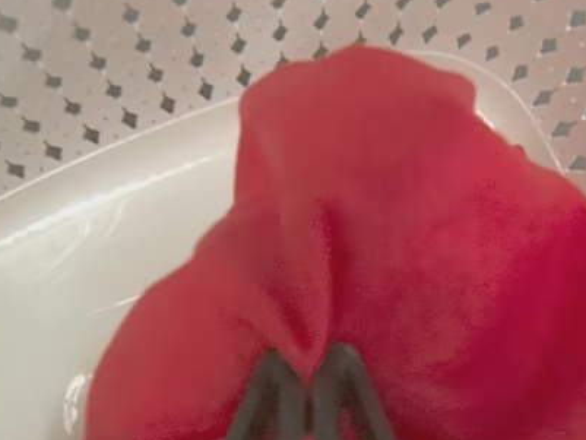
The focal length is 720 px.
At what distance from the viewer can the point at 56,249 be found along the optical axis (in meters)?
0.254

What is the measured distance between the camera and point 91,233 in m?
0.254

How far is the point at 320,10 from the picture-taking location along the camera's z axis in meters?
0.199

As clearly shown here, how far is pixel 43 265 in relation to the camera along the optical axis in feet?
0.834

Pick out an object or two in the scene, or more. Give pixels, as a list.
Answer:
- plain red garment (506, 401)

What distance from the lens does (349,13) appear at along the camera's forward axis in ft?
0.670
